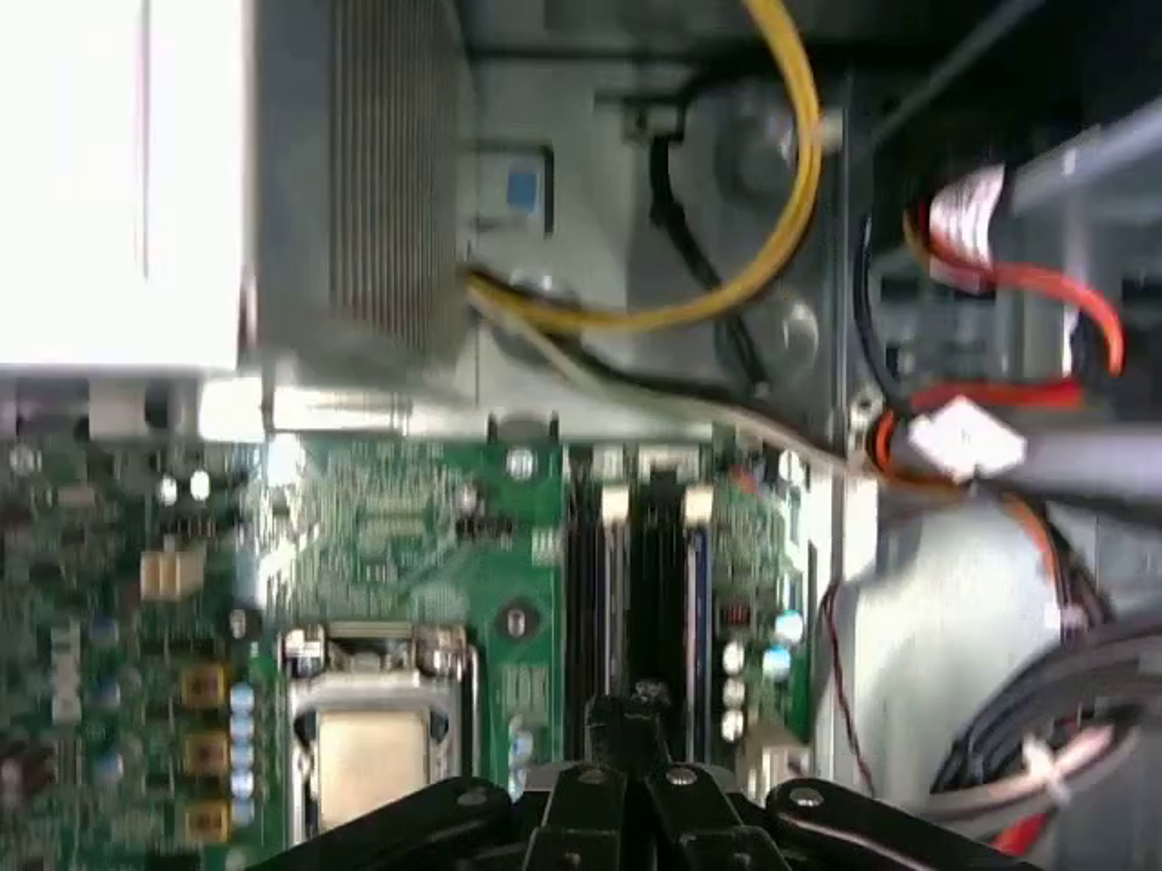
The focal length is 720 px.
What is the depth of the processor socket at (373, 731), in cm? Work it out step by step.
True size ≈ 4.9 cm
Edge pixels: (291, 734), (477, 728)
Size in the image = √((477 − 291)² + (734 − 728)²) = 186 px
Distance from the camera = focal length × true size / size in the image = 720 × 4.9 / 186 = 19.0 cm
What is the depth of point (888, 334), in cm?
20.4
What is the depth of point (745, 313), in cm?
20.8
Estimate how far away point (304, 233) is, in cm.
6.4
